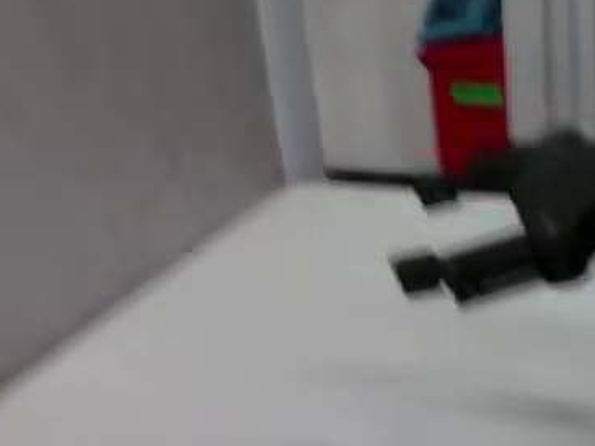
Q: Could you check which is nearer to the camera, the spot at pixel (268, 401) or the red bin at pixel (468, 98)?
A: the spot at pixel (268, 401)
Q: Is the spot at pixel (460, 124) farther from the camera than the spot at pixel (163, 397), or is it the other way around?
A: the spot at pixel (460, 124)
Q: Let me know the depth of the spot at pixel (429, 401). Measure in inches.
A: 22.0 inches
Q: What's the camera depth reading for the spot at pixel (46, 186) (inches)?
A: 26.0 inches
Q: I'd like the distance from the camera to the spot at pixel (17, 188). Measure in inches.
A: 25.2 inches
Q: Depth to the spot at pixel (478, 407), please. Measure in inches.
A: 21.6 inches
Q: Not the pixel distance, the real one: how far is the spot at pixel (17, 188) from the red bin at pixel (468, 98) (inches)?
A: 57.4 inches
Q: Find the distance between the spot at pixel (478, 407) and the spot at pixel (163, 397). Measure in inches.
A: 7.4 inches
